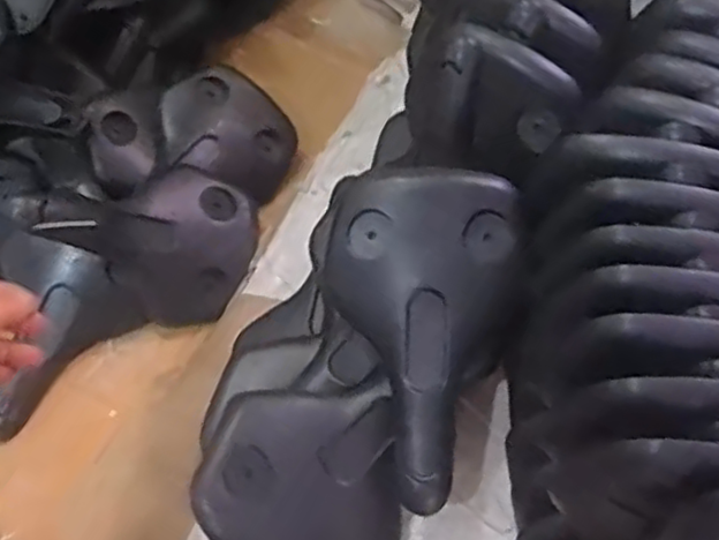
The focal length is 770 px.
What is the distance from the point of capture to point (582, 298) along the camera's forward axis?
0.490 metres

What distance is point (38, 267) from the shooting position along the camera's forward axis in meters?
0.811

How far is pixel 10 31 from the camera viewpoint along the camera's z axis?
2.561 feet

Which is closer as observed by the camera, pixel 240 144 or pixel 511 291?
pixel 511 291

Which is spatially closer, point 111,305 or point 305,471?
point 305,471

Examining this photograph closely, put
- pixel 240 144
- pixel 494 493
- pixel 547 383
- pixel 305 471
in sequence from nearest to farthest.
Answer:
pixel 547 383, pixel 305 471, pixel 494 493, pixel 240 144

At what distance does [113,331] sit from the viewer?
0.812 m

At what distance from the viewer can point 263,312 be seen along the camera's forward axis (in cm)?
74.6

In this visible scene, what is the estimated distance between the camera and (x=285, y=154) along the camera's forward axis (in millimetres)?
919

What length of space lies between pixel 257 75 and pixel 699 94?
645mm

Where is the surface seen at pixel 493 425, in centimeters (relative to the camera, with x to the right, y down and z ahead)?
(11.7, 13.5, 67.0)

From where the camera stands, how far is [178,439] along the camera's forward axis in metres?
0.696

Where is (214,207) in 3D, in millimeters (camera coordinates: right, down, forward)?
(-157, -68, 835)

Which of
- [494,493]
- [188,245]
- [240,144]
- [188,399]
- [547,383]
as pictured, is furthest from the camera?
[240,144]

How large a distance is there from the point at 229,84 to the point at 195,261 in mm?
230

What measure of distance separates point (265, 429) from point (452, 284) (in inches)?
7.19

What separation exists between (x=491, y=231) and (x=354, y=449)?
0.654ft

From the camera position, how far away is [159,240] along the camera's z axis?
2.576ft

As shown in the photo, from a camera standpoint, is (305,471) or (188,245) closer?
(305,471)

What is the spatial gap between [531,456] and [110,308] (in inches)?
18.36

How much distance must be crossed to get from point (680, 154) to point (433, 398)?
246 mm

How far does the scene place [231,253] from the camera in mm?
823

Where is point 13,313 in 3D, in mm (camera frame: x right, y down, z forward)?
(-223, 28, 495)
